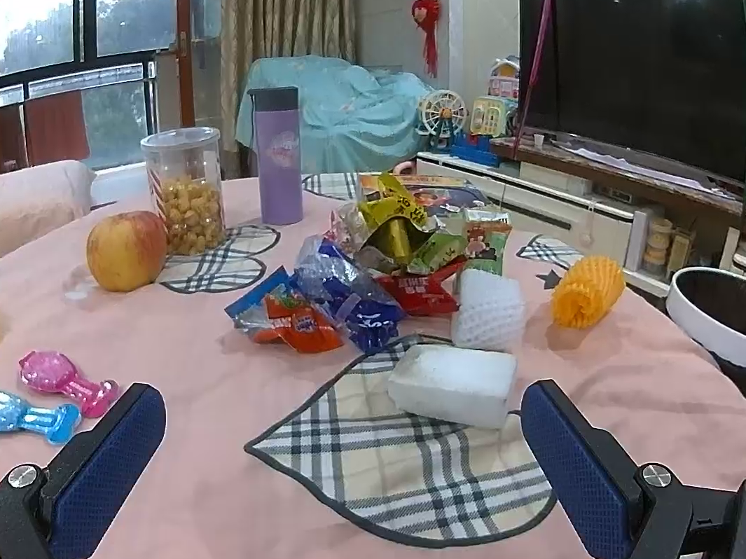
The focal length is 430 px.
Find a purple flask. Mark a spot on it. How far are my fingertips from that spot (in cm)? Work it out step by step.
Where the fingertips would meet: pixel (339, 374), depth ≈ 13.1 cm
Purple flask: pixel (279, 154), depth ≈ 57.9 cm
Ahead = object depth − fingertip depth = 57.9 − 13.1 = 44.8 cm
Right of the fingertips ≈ -8.3 cm
Down from the fingertips ≈ -18.2 cm
Distance = √(ahead² + right² + down²) = √(44.8² + (-8.3)² + (-18.2)²) = 49.1 cm
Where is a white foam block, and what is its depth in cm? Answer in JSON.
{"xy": [452, 386], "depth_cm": 25.2}
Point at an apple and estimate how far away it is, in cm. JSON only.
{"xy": [127, 249], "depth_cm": 40.2}
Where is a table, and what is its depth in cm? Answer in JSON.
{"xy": [291, 557], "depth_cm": 17.4}
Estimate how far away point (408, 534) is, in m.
0.187
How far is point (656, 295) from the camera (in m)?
1.213
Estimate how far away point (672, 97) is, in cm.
113.6
